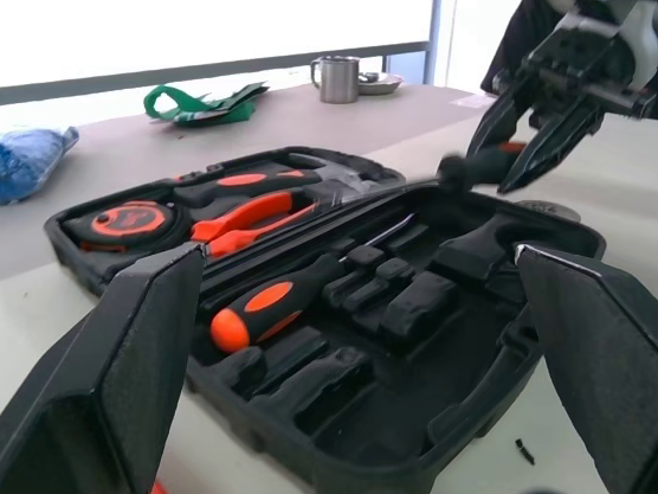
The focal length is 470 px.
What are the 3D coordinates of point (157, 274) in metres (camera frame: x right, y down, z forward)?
(-0.029, 0.005, 0.080)

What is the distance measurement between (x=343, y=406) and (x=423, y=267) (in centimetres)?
12.1

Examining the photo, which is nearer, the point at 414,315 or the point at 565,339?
the point at 565,339

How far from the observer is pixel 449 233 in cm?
32.8

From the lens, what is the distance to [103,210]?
321 mm

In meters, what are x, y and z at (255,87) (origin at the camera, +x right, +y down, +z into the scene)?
(-0.117, -0.253, 0.731)

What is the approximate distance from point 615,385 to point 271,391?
15.0 centimetres

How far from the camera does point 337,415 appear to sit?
0.187m

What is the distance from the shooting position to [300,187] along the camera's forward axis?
363 mm

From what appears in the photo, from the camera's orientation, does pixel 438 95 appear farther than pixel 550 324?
Yes

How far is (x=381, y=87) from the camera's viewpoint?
2.717ft

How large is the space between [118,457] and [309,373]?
12.7cm

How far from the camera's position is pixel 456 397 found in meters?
0.200

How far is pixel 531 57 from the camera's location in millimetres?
282

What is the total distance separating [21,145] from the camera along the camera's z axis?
1.335 ft

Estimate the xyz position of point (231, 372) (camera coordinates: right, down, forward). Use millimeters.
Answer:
(-39, 50, 189)

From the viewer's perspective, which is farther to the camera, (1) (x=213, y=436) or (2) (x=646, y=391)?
(1) (x=213, y=436)

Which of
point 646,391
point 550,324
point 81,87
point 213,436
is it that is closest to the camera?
point 646,391

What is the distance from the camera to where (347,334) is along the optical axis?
0.774 ft

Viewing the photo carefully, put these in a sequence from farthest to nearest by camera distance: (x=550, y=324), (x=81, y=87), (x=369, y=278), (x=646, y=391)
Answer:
(x=81, y=87), (x=369, y=278), (x=550, y=324), (x=646, y=391)

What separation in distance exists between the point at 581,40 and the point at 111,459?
1.006 ft

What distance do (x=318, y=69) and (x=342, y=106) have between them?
0.260 ft

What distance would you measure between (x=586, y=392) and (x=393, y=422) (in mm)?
120
